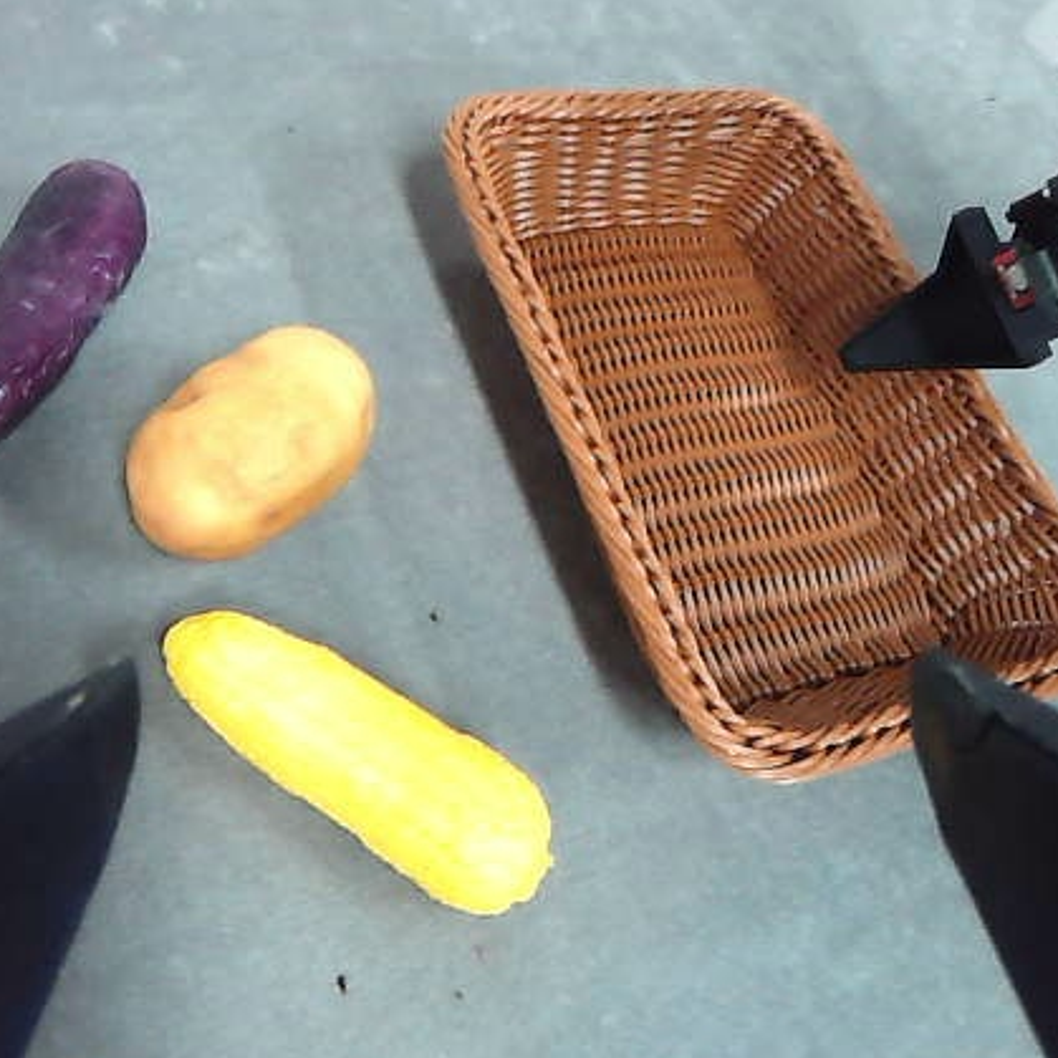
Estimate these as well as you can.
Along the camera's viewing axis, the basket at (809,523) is 47.9 centimeters out.
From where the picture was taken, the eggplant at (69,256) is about 40.2 centimeters away.
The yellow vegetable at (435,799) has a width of 4.0 centimeters.
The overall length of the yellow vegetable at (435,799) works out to 13.2 centimeters.
